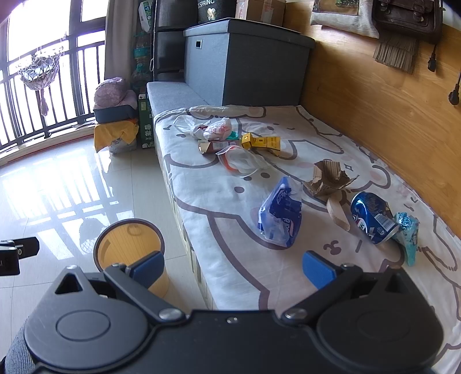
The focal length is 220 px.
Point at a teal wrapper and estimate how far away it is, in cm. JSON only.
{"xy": [408, 233], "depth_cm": 30.7}
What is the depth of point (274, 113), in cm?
76.8
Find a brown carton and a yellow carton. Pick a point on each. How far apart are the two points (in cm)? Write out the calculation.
Brown carton: at (211, 146), depth ≈ 47.5 cm
Yellow carton: at (262, 142), depth ≈ 52.5 cm
Difference across the image ≈ 12.3 cm
Depth difference = 52.5 - 47.5 = 5.0 cm
Distance = √(difference across the image² + depth difference²) = √(12.3² + 5.0²) = 13.3 cm
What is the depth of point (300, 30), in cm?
68.4
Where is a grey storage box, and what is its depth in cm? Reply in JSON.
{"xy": [248, 57], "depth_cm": 62.0}
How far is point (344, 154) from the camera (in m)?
0.60
